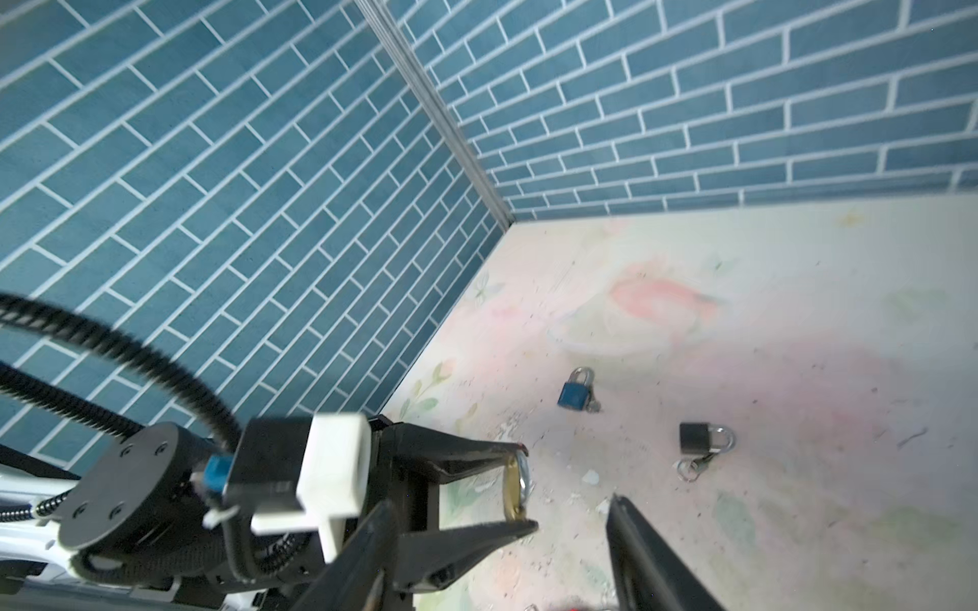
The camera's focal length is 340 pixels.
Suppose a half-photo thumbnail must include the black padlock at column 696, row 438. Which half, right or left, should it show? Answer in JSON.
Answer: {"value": "right"}
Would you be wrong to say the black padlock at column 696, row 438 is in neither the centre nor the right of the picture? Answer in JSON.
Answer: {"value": "yes"}
